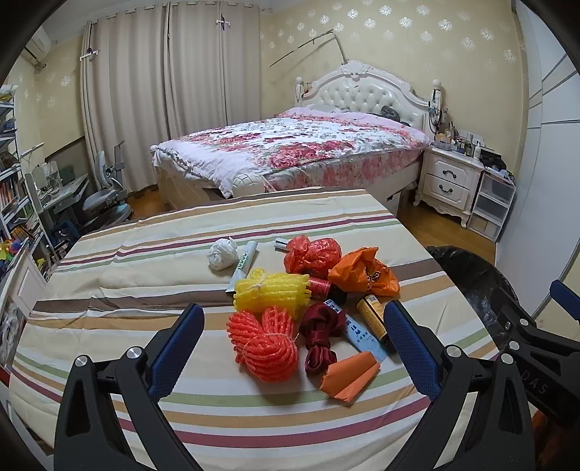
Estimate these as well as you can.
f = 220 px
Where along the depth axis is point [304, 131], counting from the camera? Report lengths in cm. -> about 127.4 cm
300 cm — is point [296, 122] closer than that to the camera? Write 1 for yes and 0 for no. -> 1
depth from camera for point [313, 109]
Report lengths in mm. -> about 2236 mm
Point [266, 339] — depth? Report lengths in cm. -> about 16.2 cm
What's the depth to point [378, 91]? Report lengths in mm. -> about 1784 mm
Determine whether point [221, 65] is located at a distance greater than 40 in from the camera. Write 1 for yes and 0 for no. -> 1
